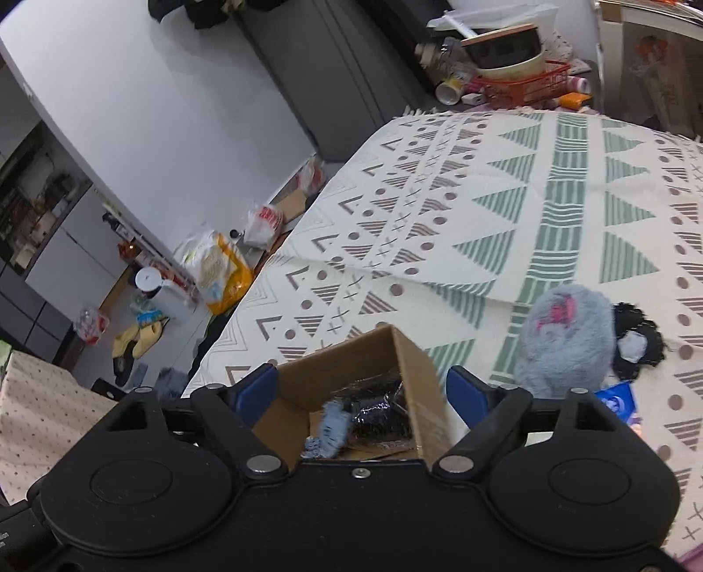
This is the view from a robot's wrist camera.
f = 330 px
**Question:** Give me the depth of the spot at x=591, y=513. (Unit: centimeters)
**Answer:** ~3.5 centimeters.

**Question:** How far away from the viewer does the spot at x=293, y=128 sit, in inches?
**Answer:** ~58.6 inches.

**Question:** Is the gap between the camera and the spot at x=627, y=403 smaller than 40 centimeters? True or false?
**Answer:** True.

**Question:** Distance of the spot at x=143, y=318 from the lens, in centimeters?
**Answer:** ~137.0 centimeters.

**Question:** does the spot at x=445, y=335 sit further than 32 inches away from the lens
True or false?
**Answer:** False.

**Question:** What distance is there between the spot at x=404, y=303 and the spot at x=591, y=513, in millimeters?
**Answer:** ~330 millimeters.

